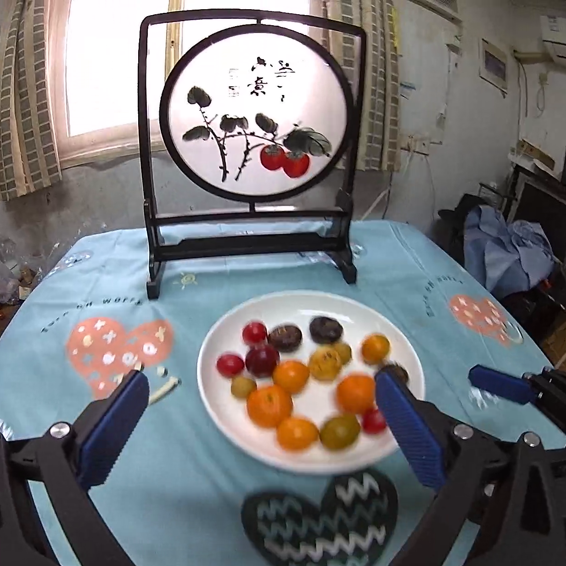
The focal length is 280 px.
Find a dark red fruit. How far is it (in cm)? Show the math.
Position in the image: (261, 359)
Edge pixels: (253, 375), (269, 345)
Size in pixels = √((269 - 253)² + (375 - 345)²) = 34 px
True size ≈ 3.7 cm
Depth = focal length · true size / size in pixels = 280 · 3.7 / 34 = 30.5 cm
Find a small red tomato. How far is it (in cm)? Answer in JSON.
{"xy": [228, 365], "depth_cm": 29.9}
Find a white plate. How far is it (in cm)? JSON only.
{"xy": [282, 307], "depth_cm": 39.5}
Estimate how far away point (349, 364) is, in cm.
33.1
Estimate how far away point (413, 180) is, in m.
1.091
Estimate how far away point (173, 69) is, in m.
0.323
